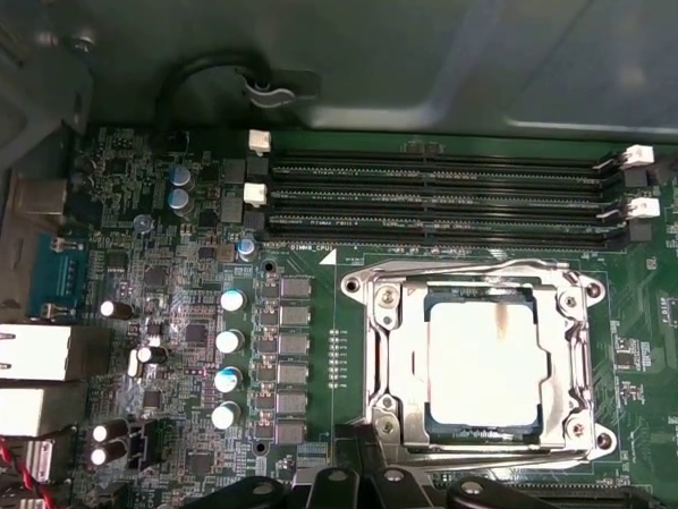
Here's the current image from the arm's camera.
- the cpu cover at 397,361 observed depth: 162 mm
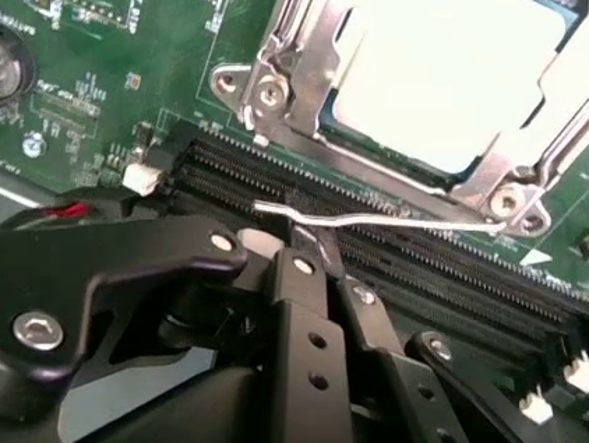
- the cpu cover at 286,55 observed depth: 141 mm
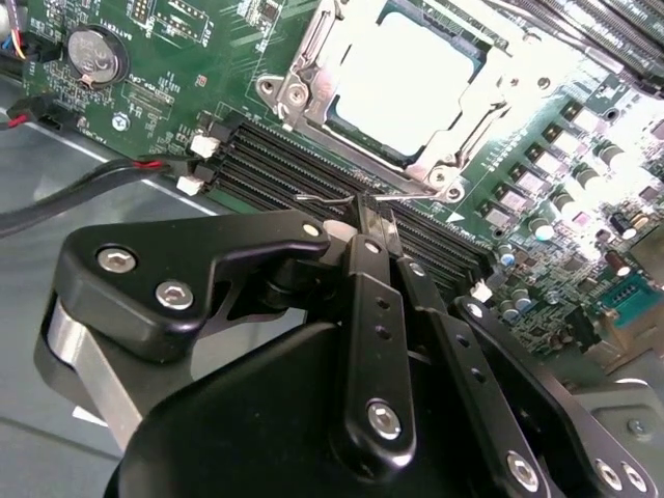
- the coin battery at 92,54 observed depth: 162 mm
